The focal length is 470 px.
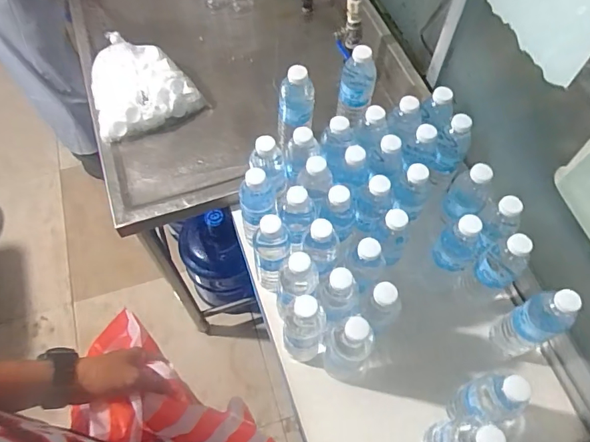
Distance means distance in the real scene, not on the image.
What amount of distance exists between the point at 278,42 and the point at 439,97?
48.6 centimetres

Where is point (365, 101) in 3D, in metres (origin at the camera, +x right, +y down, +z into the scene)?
(0.130, -0.222, 0.862)

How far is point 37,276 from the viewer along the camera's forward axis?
1717 mm

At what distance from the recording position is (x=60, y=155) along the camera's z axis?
1943 mm

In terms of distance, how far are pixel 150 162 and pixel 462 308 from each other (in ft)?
2.170

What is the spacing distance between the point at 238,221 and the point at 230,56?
47.4 centimetres

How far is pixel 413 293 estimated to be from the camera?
0.859 m

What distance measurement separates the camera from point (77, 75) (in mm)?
1594

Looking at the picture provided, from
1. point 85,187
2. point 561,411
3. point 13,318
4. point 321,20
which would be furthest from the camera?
point 85,187

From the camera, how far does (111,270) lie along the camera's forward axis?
2.021m

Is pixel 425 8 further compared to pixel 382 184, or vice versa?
pixel 425 8

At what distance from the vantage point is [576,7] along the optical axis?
1.891ft

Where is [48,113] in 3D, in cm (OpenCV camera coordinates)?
(-88.6, -38.8, 167.1)

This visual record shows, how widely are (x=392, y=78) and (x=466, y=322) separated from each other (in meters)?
0.508

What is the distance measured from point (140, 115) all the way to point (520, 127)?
2.317ft

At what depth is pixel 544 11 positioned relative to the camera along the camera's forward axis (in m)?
0.625

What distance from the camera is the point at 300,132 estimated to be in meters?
0.757

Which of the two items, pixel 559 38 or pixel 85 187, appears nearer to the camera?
pixel 559 38

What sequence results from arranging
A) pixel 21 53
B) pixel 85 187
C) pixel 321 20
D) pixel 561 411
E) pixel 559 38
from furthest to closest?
pixel 85 187
pixel 21 53
pixel 321 20
pixel 561 411
pixel 559 38

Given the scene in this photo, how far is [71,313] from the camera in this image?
170.6 centimetres

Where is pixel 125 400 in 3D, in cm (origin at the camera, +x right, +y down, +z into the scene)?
(-21.6, 23.1, 59.8)

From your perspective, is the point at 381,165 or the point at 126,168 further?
the point at 126,168

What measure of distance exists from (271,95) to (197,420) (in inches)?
25.69
